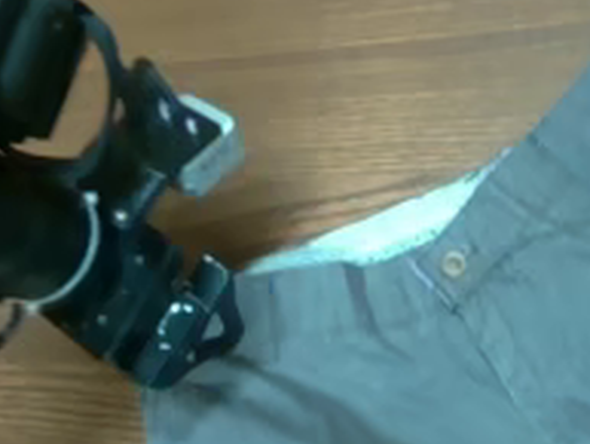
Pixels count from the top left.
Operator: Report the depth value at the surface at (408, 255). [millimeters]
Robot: Around 582 mm.
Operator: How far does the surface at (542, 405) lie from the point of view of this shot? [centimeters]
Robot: About 52.9 cm.
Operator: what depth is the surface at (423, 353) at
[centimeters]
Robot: 56.0 cm, roughly.
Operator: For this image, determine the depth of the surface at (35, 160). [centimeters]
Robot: Close to 43.1 cm.
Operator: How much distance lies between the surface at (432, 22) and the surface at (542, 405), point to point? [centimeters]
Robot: Just about 25.3 cm.
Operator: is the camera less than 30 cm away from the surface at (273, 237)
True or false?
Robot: False
